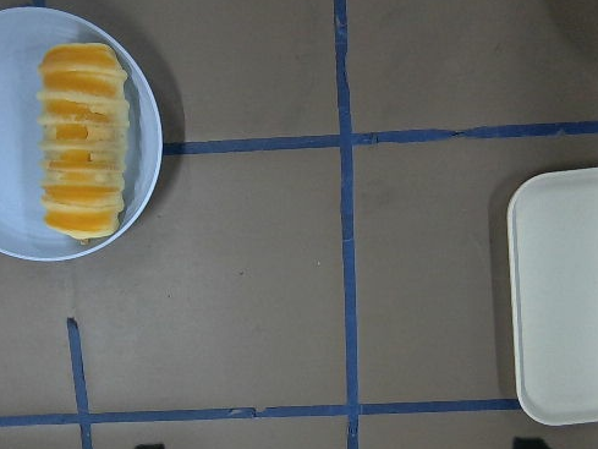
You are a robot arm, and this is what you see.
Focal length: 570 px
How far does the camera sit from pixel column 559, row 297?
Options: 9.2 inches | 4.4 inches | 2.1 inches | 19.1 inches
19.1 inches
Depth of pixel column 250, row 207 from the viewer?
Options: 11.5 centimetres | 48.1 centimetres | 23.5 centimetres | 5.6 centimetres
48.1 centimetres
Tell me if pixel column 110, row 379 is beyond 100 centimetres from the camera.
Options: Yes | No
No
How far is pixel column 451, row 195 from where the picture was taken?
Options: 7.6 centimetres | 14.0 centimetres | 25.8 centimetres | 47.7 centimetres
47.7 centimetres
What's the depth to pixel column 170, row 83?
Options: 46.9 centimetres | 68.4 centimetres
46.9 centimetres
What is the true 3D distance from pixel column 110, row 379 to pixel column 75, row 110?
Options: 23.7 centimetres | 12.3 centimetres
23.7 centimetres
